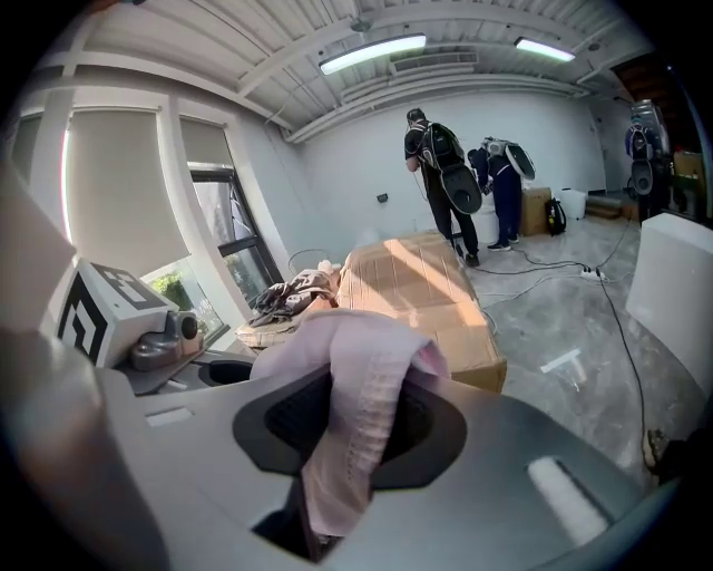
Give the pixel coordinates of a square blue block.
Not visible

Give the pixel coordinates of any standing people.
(447, 178)

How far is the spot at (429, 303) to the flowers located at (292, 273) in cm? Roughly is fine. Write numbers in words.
Not in view

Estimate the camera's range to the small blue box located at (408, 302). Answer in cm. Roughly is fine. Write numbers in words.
Not in the image

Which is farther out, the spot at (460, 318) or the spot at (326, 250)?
The spot at (326, 250)

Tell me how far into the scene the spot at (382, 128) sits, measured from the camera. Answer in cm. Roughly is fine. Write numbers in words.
Two hundred twenty centimetres

